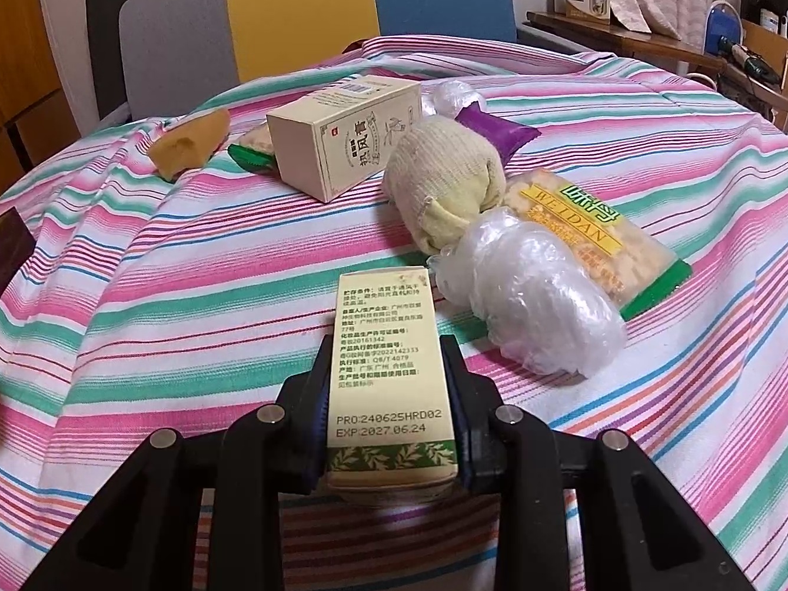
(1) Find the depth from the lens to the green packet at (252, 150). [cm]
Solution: It's roughly 24.9 centimeters from the lens.
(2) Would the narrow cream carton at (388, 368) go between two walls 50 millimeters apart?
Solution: Yes.
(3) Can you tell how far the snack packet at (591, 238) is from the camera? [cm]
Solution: It's 13.9 centimeters away.
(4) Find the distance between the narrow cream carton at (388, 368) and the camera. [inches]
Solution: Estimated at 3.6 inches.
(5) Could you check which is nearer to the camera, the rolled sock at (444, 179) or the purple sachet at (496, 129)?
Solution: The rolled sock sits closer.
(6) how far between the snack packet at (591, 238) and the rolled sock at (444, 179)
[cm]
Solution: 6.9 centimeters or so.
